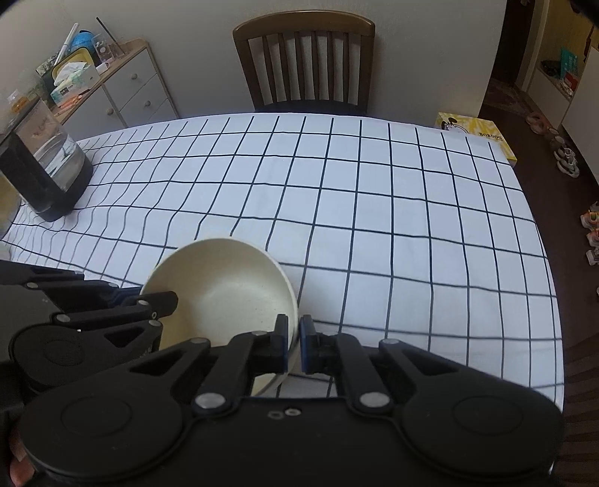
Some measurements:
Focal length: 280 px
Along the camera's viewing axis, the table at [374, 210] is 27.5 cm out.
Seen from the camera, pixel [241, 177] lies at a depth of 31.7 cm.
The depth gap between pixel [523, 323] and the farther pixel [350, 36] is 49.2 cm.
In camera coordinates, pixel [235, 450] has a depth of 4.2 cm.
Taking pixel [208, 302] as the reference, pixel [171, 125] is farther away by 20.5 cm.
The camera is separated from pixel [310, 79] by 87.9 cm.
